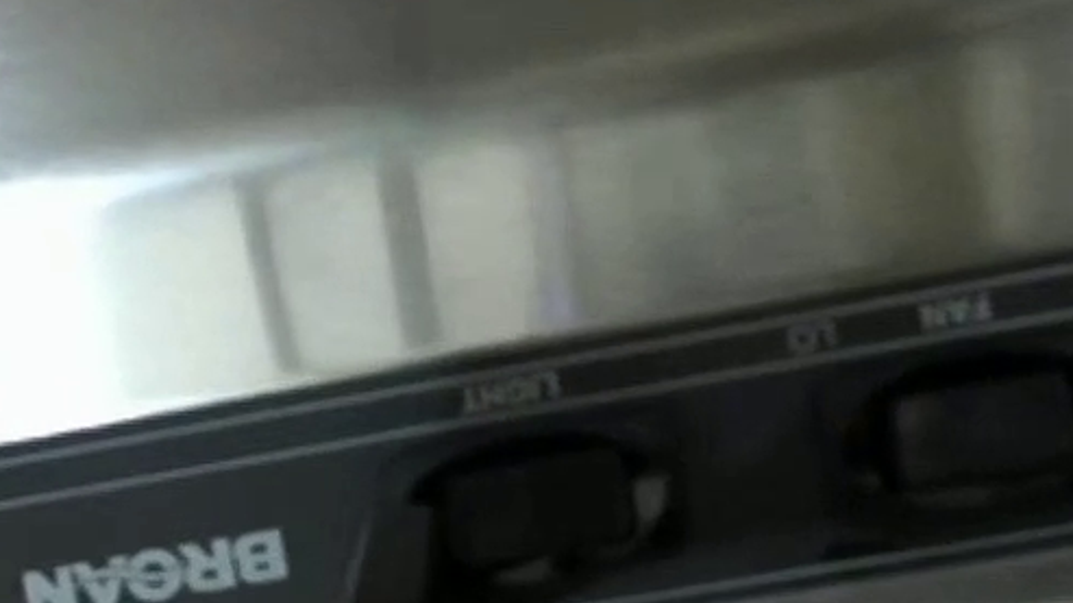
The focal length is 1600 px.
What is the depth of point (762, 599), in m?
0.17
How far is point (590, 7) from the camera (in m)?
0.15
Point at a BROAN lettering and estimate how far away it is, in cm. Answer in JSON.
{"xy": [157, 573], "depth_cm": 17.1}
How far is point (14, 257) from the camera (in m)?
0.17
